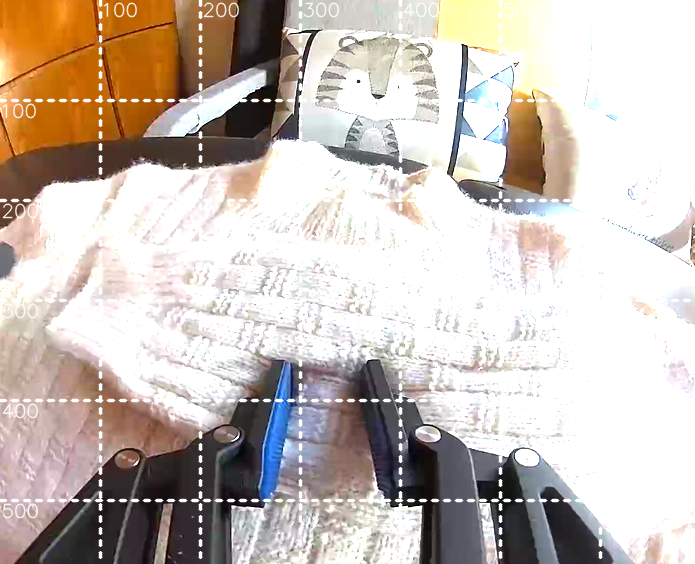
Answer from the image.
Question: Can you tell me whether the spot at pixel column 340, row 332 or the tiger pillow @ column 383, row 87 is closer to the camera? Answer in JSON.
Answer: {"value": "spot at pixel column 340, row 332"}

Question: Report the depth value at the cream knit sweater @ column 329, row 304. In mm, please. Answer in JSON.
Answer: {"value_mm": 133}

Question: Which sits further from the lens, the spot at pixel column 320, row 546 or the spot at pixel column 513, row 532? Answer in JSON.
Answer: {"value": "spot at pixel column 320, row 546"}

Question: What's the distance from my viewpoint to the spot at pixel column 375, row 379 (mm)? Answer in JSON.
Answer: {"value_mm": 103}

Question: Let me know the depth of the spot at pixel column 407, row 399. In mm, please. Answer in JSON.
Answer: {"value_mm": 98}

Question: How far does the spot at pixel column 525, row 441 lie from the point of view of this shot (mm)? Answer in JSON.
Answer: {"value_mm": 96}

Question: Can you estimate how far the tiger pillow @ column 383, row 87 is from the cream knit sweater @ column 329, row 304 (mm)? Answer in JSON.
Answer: {"value_mm": 585}

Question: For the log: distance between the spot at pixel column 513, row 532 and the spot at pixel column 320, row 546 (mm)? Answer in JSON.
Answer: {"value_mm": 61}

